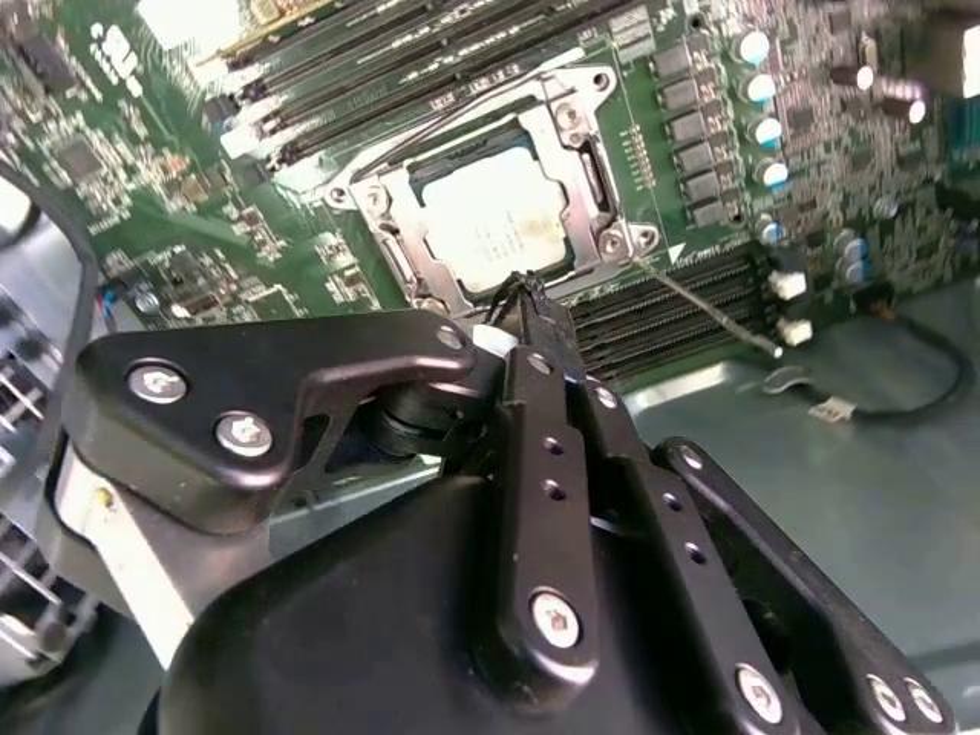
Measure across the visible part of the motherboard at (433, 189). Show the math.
Physical size ≈ 31.1 cm
Edges: (51, 189), (940, 189)
Size in the image = 940 - 51 = 889 px
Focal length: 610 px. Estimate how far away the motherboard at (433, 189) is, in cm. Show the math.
Depth = focal length * physical size / size in the image = 610 * 31.1 / 889 = 21.3 cm
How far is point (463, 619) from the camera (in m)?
0.07
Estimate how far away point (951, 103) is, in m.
0.19
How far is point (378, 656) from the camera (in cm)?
6.1
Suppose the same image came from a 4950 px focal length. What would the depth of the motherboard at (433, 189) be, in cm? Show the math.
Depth = focal length * physical size / size in the image = 4950 * 31.1 / 889 = 173.2 cm
